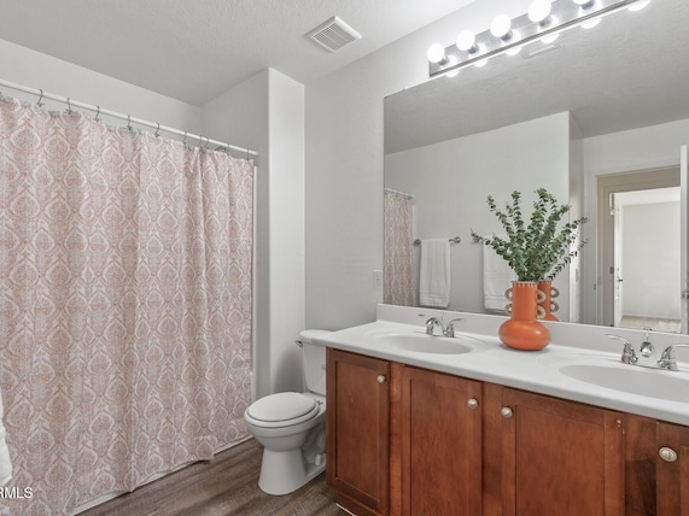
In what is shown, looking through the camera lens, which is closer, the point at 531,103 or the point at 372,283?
the point at 531,103

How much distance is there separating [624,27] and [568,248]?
0.90 m

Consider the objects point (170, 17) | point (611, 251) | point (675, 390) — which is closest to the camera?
point (675, 390)

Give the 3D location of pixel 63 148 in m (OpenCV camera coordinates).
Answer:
(-1.37, -0.53, 1.67)

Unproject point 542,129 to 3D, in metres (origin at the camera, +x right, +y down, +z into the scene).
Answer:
(0.90, -0.59, 1.65)

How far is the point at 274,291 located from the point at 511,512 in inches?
68.2

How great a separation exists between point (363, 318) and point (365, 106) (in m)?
1.36

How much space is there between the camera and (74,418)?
5.44 ft

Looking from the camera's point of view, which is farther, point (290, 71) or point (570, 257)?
point (290, 71)

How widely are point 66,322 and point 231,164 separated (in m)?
1.28

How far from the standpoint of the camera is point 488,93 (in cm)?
180

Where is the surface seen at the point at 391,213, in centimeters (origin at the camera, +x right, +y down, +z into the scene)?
(28, -27, 216)

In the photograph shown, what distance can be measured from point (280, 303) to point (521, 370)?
5.34ft

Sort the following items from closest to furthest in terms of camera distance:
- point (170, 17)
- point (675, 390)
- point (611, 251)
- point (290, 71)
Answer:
1. point (675, 390)
2. point (611, 251)
3. point (170, 17)
4. point (290, 71)

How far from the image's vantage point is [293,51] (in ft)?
7.23

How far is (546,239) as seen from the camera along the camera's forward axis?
156 cm

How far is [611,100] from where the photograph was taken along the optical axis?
149 cm

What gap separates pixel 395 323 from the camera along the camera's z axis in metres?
2.09

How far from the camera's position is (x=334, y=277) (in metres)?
2.44

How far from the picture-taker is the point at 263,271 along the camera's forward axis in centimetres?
244

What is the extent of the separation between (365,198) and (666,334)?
5.10ft

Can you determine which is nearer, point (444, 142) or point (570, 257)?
point (570, 257)

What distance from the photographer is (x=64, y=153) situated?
1.68 metres
